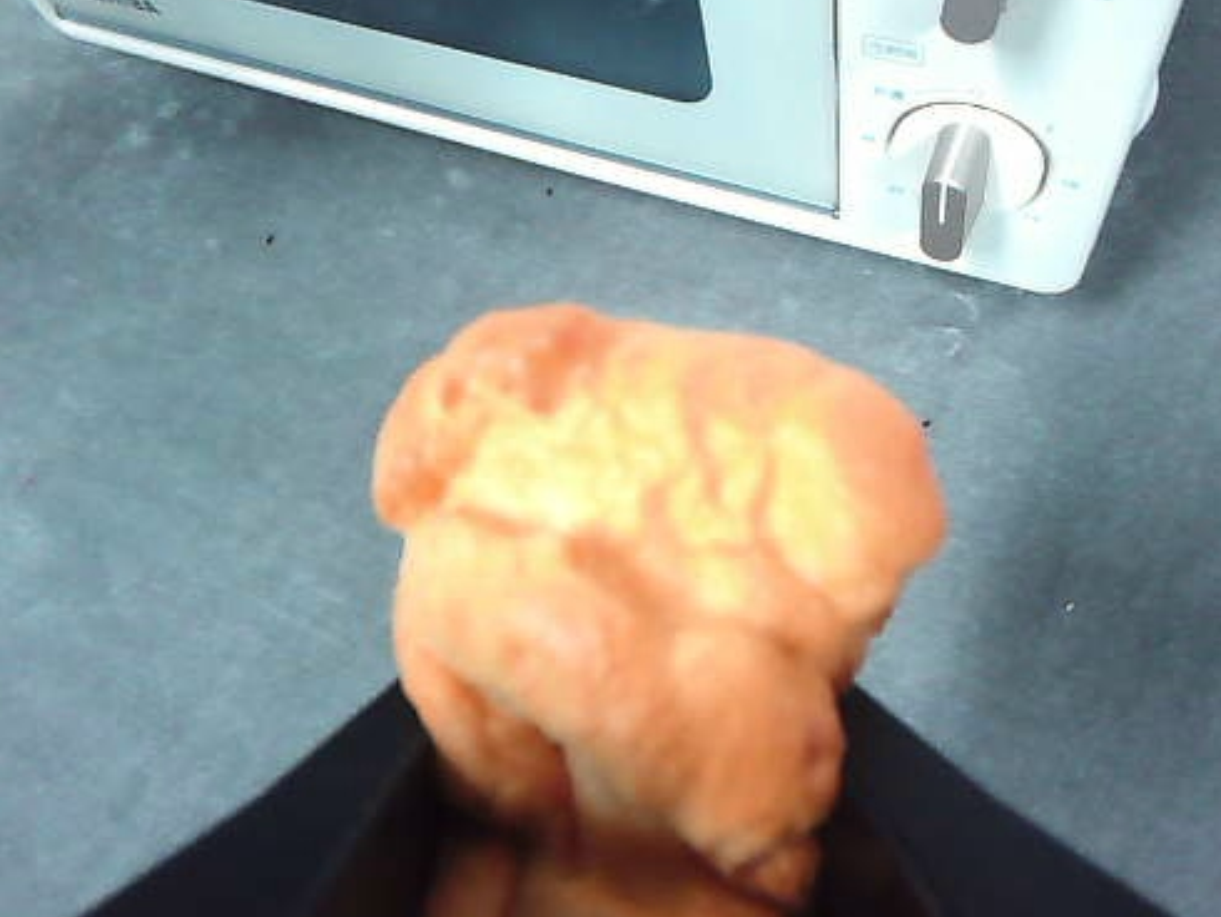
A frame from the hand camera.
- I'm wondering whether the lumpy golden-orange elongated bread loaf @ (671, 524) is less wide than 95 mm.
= yes
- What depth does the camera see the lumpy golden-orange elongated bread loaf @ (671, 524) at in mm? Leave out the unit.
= 91
